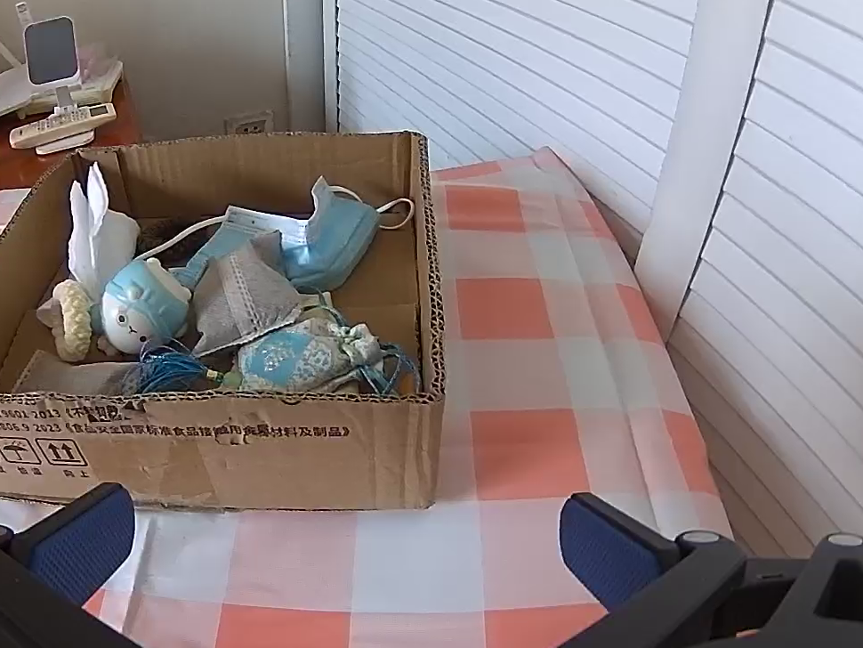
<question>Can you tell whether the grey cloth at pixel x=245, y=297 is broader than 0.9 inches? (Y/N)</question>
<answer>Y.</answer>
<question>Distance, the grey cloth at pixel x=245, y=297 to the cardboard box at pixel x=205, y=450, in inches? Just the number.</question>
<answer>4.0</answer>
